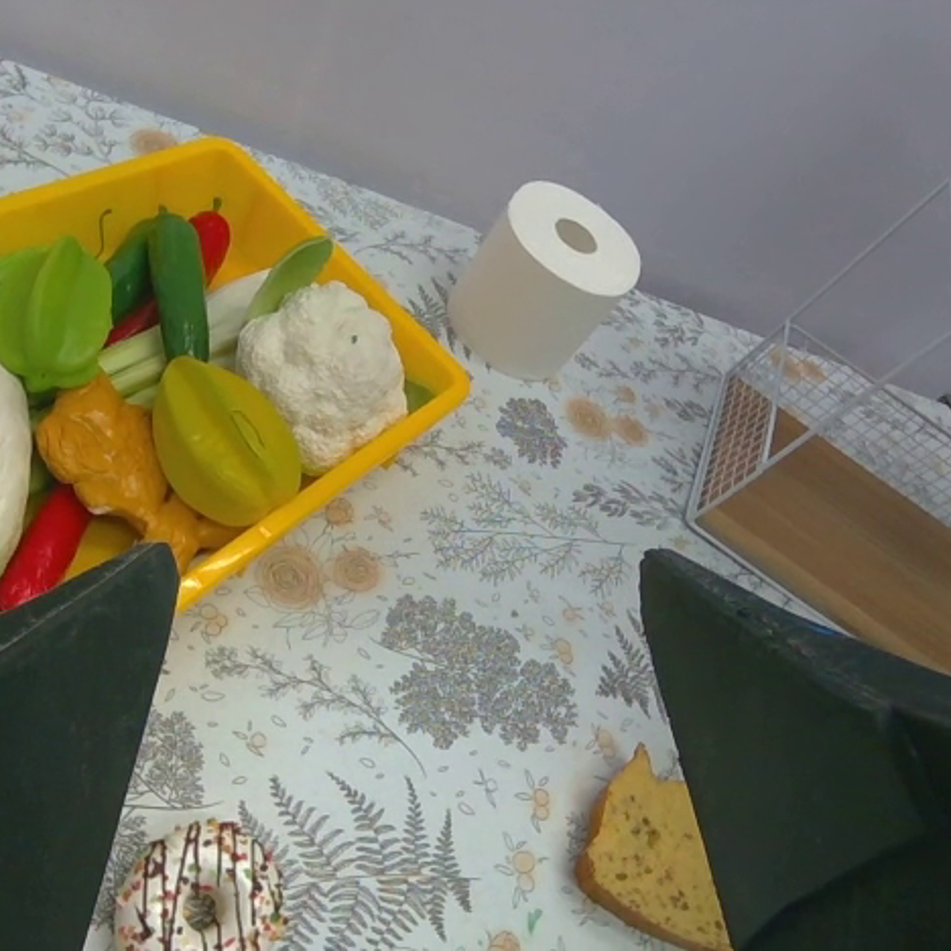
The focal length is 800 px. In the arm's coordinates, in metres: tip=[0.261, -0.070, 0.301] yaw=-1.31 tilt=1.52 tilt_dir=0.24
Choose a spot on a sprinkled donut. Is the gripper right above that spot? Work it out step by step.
Sprinkled donut: pixel (196, 891)
Spot straight below the gripper: (158, 836)
Gap right in the picture ~ 0.020 m
Gap up in the picture ~ -0.019 m
Picture right, in the arm's axes = (cos(yaw), sin(yaw)) = (cos(-1.31), sin(-1.31)) = (0.258, -0.966)
Picture up, in the arm's axes = (-sin(yaw), cos(yaw)) = (0.966, 0.258)
Move = gap right * picture right + gap up * picture up = 0.020 * (0.258, -0.966) + (-0.019) * (0.966, 0.258) = (-0.013, -0.024) m
Goal = tip + move = (0.261, -0.070) + (-0.013, -0.024) = (0.248, -0.094) m
Distance to move = sqrt((-0.013)**2 + (-0.024)**2) = 0.027 m
Lined up (within 0.02 m)? 0.027 >= 0.02, so no
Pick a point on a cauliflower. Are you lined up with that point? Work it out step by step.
Cauliflower: pixel (318, 372)
Spot straight below the gripper: (158, 836)
Gap right in the picture ~ 0.030 m
Gap up in the picture ~ 0.225 m
Picture right, in the arm's axes = (cos(yaw), sin(yaw)) = (cos(-1.31), sin(-1.31)) = (0.258, -0.966)
Picture up, in the arm's axes = (-sin(yaw), cos(yaw)) = (0.966, 0.258)
Move = gap right * picture right + gap up * picture up = 0.030 * (0.258, -0.966) + 0.225 * (0.966, 0.258) = (0.225, 0.029) m
Goal = tip + move = (0.261, -0.070) + (0.225, 0.029) = (0.486, -0.041) m
Distance to move = sqrt(0.225**2 + 0.029**2) = 0.227 m
Lined up (within 0.02 m)? 0.227 >= 0.02, so no
